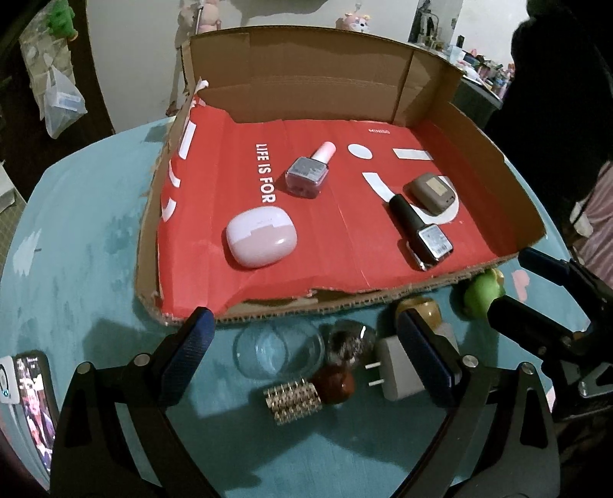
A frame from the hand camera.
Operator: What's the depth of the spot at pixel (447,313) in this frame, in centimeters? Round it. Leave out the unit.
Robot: 17
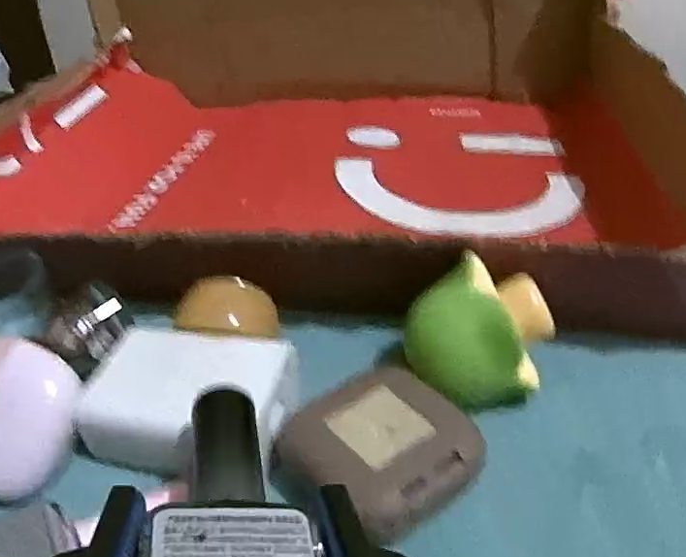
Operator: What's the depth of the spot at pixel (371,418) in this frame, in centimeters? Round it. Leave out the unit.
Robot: 16
